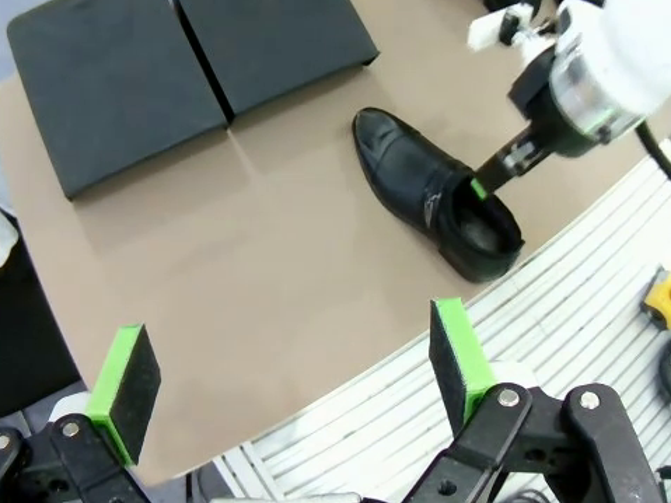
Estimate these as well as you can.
The span of the shoe from edge to edge is 10 cm.
The estimated distance from the shoe at (422, 180) to the stand at (191, 46) is 34 cm.
